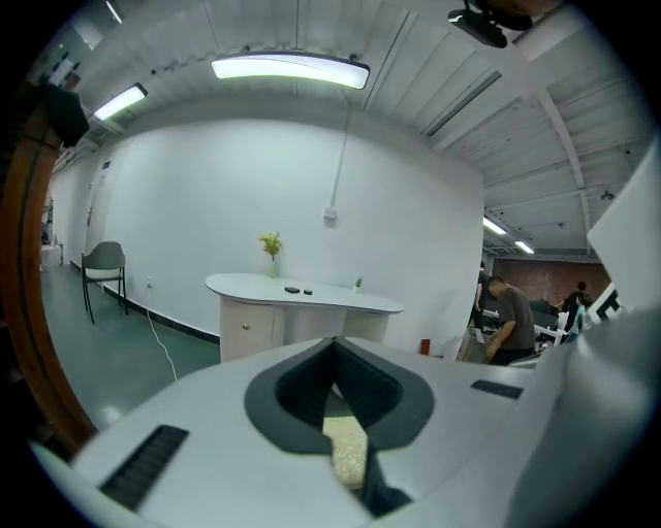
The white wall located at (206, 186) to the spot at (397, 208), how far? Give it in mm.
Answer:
1726 millimeters
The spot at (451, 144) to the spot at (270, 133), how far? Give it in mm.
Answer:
1967 millimeters
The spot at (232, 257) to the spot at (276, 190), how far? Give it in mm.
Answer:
653 millimeters
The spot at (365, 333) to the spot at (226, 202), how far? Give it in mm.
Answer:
1452 millimeters
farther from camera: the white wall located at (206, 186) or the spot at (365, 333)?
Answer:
the white wall located at (206, 186)
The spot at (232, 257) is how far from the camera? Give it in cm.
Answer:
115.0 centimeters
